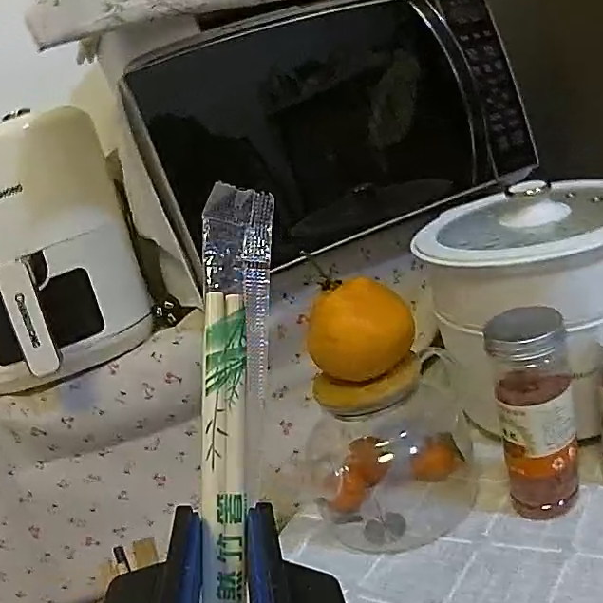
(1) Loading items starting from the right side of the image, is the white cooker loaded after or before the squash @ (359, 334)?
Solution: Before.
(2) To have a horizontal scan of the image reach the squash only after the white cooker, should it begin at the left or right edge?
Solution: Right.
